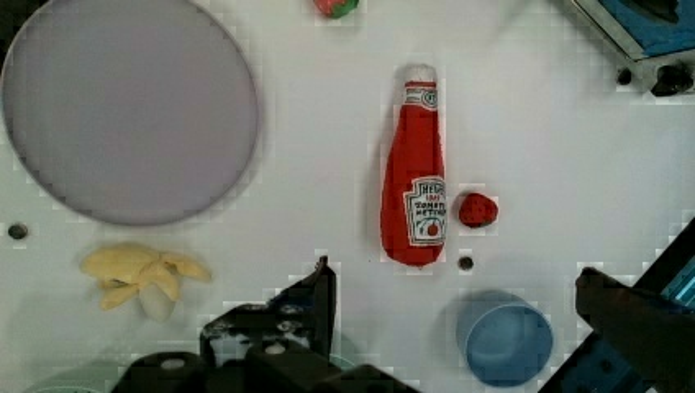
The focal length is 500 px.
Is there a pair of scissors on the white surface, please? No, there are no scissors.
Not the pixel distance, the real one: how far is pixel (30, 164) from the ketchup at (415, 179), in inches? about 12.8 in
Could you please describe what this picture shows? A robot's black gripper is seen above a white surface holding a round greyish plate, a red ketchup bottle, a yellow object like a peeled banana, small red items and a blue cup.
Who is nearer to the camera, the ketchup at (415, 179) or pixel (323, 374)? pixel (323, 374)
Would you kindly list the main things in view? Plate, ketchup bottle, yellow banana-like object, red strawberry-like items, blue cup, black gripper
what is distance of pixel (517, 256) to the camera
Measure in inches. about 18.8 in
